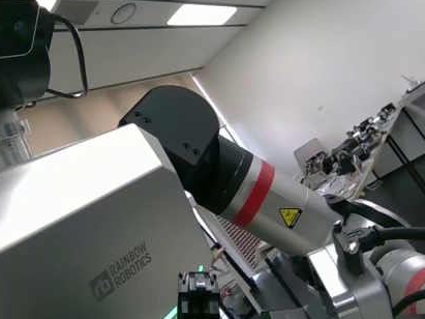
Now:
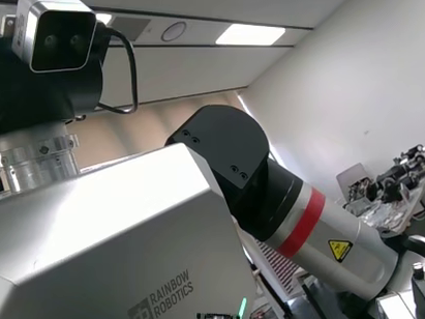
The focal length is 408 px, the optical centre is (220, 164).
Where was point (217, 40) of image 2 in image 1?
[169, 21]
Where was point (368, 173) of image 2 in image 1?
[323, 147]
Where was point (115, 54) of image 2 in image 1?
[61, 39]
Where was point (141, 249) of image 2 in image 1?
[98, 224]
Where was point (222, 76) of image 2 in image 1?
[176, 57]
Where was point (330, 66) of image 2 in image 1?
[282, 44]
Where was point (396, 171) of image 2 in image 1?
[349, 144]
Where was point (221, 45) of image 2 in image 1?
[173, 26]
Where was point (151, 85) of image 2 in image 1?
[103, 69]
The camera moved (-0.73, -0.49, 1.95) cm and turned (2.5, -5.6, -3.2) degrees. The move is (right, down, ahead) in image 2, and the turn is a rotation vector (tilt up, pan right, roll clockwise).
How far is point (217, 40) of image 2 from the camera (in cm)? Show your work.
In image 1: (169, 21)
Lens distortion: small
Without the rotation = (169, 21) rotated by (-2.5, 5.6, 3.2) degrees = (217, 40)
Parallax in x = 217 - 217 = 0 px, too small to triangulate
Depth ≈ 426.7 cm
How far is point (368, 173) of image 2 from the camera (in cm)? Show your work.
In image 1: (323, 147)
Lens distortion: small
Without the rotation = (323, 147) rotated by (-2.5, 5.6, 3.2) degrees = (367, 172)
Parallax in x = 367 - 368 = -1 px, too small to triangulate
Depth ≈ 542.0 cm
